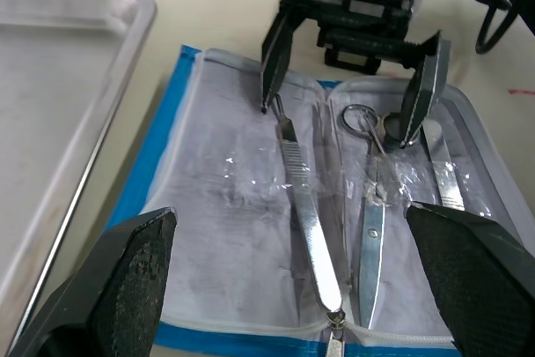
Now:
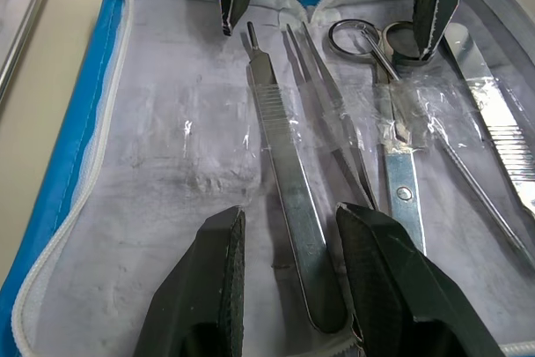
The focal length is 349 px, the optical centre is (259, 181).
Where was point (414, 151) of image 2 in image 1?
[387, 205]
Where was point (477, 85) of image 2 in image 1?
[439, 166]
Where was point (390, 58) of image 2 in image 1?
[382, 138]
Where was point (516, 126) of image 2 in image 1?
[461, 200]
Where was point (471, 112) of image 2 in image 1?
[431, 185]
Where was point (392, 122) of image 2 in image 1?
[374, 183]
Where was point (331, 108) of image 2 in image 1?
[333, 169]
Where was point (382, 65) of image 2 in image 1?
[375, 142]
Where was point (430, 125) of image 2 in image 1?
[401, 189]
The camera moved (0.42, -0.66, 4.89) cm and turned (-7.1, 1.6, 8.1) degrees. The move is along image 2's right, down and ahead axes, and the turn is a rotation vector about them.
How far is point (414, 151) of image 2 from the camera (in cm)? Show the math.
Same point in image 1: (387, 205)
Lens distortion: small
Without the rotation = (387, 205) rotated by (7.1, -1.6, -8.1) degrees = (375, 144)
Parallax in x = 375 − 414 = -39 px
Pixels from centre = 375 − 259 = 116 px
Depth = (focal length × move right − pixels from centre × move ahead) ÷ parallax = (349 × 0.42 − 116 × 4.89) ÷ (-39) = (146.58 − 567.24) ÷ (-39) = -420.66 ÷ (-39) = 10.8 cm
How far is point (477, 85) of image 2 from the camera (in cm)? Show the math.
Same point in image 1: (439, 166)
Lens distortion: small
Without the rotation = (439, 166) rotated by (7.1, -1.6, -8.1) degrees = (423, 98)
Parallax in x = 423 − 477 = -54 px
Pixels from centre = 423 − 259 = 164 px
Depth = (focal length × move right − pixels from centre × move ahead) ÷ parallax = (349 × 0.42 − 164 × 4.89) ÷ (-54) = (146.58 − 801.96) ÷ (-54) = -655.38 ÷ (-54) = 12.1 cm
